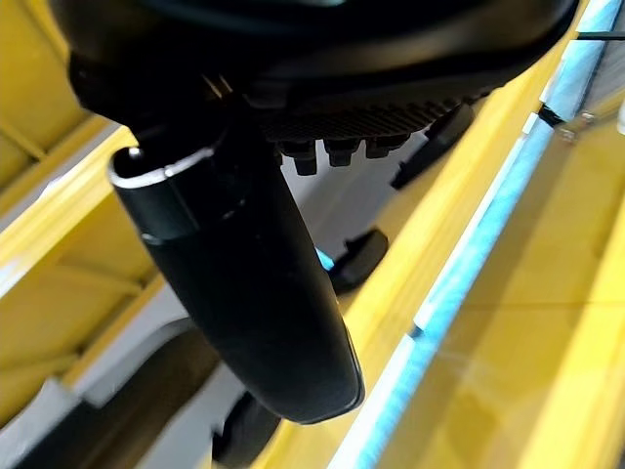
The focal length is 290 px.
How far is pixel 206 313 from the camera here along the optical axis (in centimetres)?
6.7

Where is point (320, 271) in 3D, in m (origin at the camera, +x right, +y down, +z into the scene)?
(0.002, 0.007, 0.076)

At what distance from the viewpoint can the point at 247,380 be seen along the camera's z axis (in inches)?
3.10

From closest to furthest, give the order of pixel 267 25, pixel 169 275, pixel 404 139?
pixel 267 25
pixel 169 275
pixel 404 139

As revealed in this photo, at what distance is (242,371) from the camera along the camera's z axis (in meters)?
0.08

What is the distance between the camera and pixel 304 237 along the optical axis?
70 millimetres

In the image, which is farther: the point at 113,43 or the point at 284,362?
the point at 284,362

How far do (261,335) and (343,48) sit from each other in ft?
0.20

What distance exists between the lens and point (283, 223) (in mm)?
63

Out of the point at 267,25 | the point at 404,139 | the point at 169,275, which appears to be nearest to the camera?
the point at 267,25

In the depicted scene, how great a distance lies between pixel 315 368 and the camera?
8.0cm

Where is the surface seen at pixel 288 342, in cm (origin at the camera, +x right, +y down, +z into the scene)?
(-0.6, 2.5, 7.4)

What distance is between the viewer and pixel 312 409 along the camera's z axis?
8.7cm

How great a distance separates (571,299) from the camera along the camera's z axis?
496mm

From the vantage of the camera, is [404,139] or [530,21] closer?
[530,21]

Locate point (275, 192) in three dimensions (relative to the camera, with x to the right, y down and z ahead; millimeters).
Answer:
(-7, -11, 61)

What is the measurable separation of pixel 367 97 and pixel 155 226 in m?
0.05

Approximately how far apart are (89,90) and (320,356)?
0.244 feet

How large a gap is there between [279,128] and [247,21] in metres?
0.03

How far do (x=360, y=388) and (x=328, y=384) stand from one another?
0.055ft

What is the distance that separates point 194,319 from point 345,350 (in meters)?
0.04

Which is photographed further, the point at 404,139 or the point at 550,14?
the point at 404,139

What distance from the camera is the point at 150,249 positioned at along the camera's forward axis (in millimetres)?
61
